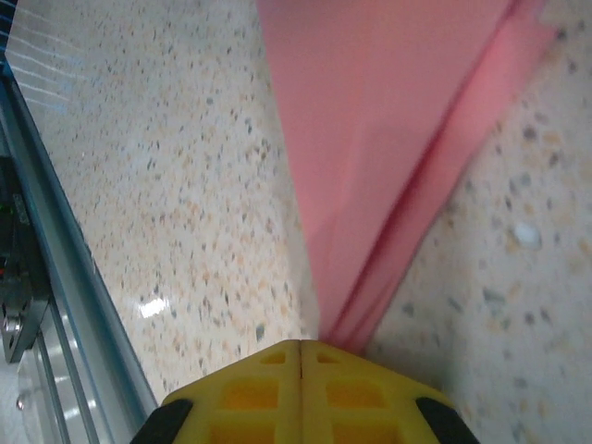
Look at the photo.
depth from camera for the point at (336, 412)
Report lengths in centimeters. Answer in JSON.
=> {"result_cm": 6.0}
Check if the point at (224, 327) is closer to camera than the point at (94, 144). Answer in JSON.
=> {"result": true}
I'd like to know the distance between the point at (224, 327) and the point at (94, 144). Report lengths in centimeters. Answer in JSON.
=> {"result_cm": 15.6}
